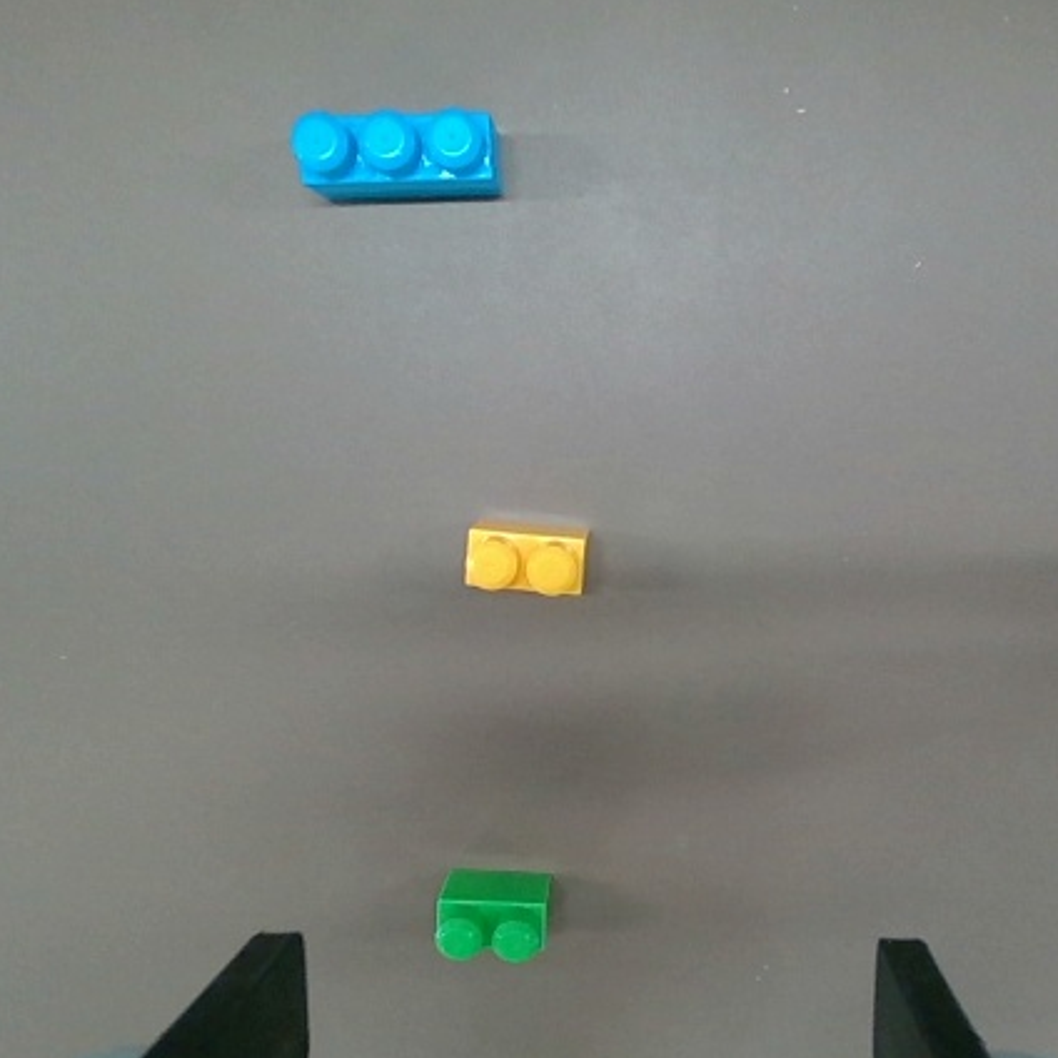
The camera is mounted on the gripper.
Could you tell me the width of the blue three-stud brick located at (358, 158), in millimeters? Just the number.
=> 41
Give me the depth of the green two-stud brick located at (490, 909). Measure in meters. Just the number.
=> 0.559
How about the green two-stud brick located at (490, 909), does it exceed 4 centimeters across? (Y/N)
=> Y
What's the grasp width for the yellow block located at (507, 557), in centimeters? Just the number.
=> 3.5
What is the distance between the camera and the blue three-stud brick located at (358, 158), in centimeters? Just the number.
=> 46.9
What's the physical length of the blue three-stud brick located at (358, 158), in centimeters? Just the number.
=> 9.5
